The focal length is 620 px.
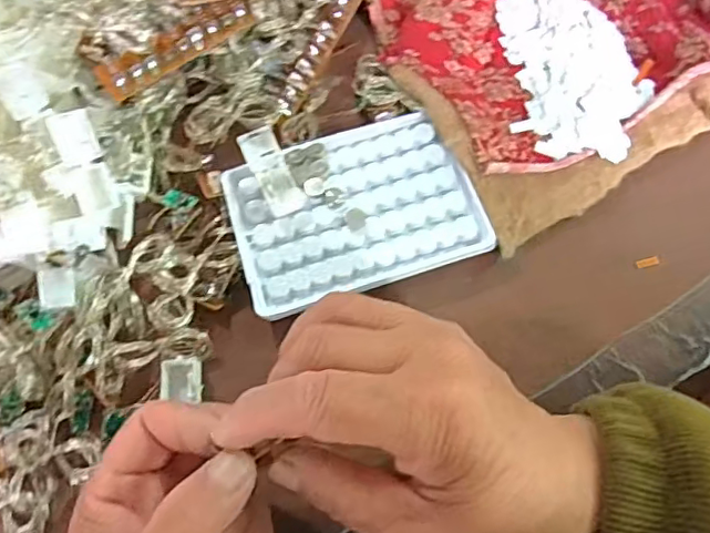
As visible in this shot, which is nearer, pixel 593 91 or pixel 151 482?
pixel 151 482

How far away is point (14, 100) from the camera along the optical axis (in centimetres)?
32.7

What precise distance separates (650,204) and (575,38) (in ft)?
0.357

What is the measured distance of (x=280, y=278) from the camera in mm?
330

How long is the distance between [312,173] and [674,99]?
0.691 ft

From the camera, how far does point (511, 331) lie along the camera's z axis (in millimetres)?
331

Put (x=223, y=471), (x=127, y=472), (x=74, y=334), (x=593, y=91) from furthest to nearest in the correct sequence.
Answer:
(x=593, y=91) → (x=74, y=334) → (x=127, y=472) → (x=223, y=471)

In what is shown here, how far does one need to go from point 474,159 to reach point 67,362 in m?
0.237

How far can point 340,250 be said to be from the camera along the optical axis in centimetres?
33.2

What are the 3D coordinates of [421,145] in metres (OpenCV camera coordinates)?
(0.037, -0.069, 0.352)

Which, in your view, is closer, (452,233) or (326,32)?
(452,233)

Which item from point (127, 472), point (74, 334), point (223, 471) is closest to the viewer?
point (223, 471)

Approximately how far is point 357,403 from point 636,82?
27.5cm

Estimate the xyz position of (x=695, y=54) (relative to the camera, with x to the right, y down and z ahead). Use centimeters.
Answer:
(19.5, -12.2, 35.6)

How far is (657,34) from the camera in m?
0.367

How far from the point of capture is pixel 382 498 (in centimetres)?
21.5

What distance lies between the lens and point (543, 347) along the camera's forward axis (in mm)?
325

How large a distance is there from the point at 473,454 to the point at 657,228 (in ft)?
0.683

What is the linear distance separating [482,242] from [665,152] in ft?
0.391

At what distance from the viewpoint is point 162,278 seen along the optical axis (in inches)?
12.84

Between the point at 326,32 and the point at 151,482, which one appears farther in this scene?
the point at 326,32

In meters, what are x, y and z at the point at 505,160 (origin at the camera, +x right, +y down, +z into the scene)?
(0.082, -0.058, 0.338)

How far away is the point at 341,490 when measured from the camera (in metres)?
0.219
